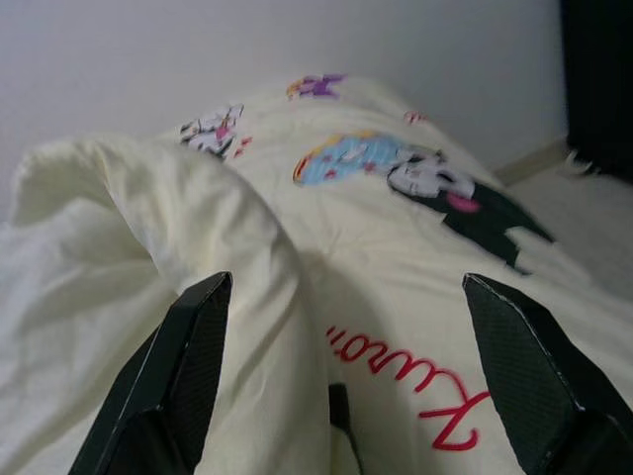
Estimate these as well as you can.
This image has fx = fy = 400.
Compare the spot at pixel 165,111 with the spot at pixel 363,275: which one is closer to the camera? the spot at pixel 363,275
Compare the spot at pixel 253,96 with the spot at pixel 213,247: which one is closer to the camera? the spot at pixel 213,247
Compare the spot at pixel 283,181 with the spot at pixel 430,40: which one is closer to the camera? the spot at pixel 283,181
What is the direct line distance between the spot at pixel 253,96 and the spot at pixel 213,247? approx. 0.723 m
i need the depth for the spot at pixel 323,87 approx. 0.857 m
